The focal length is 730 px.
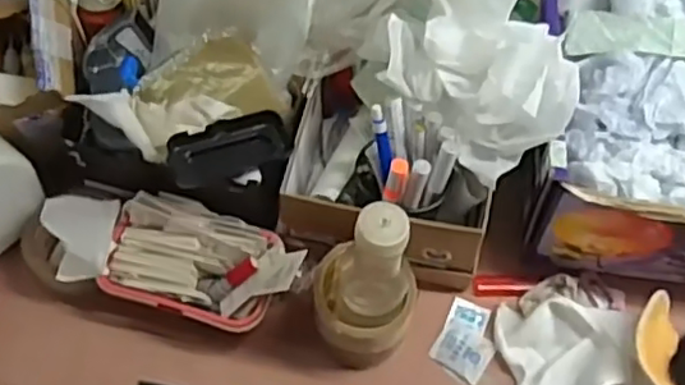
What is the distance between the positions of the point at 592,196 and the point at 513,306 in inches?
5.70

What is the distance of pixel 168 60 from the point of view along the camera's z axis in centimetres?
71.4

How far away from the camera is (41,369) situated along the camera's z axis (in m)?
0.664

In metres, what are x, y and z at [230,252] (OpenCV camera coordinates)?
(-0.104, 0.054, 0.678)

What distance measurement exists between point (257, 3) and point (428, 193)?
24.2 cm

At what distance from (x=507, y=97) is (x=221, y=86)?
0.859 feet

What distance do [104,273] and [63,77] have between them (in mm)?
193

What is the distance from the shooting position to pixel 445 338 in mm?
699

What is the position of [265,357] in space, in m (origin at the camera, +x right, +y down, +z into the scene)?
(-0.073, 0.149, 0.685)

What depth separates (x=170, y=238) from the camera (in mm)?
676

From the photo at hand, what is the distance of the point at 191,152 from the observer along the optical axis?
0.644 metres

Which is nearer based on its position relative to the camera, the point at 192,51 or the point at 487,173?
the point at 487,173

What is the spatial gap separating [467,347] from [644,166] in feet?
0.731

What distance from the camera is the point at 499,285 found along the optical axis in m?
0.732

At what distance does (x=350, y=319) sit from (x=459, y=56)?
24.3 cm

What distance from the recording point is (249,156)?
0.654m

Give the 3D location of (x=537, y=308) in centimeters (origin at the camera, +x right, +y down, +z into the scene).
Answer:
(17.5, 10.3, 69.1)

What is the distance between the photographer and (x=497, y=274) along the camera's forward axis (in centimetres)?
73.3

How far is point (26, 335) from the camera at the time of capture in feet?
2.241
